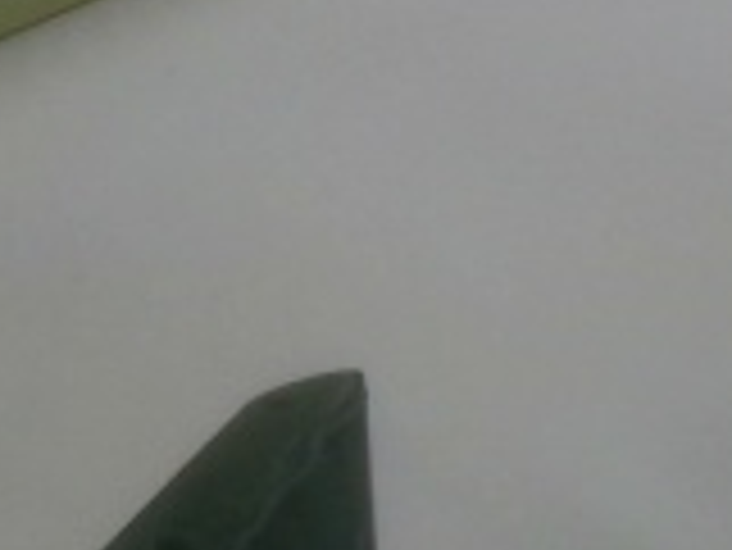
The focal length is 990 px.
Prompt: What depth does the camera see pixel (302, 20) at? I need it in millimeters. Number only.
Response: 364

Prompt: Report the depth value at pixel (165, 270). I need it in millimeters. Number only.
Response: 264

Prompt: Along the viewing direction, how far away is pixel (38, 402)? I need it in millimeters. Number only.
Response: 236

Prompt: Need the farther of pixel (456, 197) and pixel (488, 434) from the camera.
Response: pixel (456, 197)

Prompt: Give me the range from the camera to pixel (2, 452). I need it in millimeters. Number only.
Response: 226

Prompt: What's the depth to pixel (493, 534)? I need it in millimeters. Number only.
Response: 175

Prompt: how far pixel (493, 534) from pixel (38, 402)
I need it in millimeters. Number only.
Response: 112

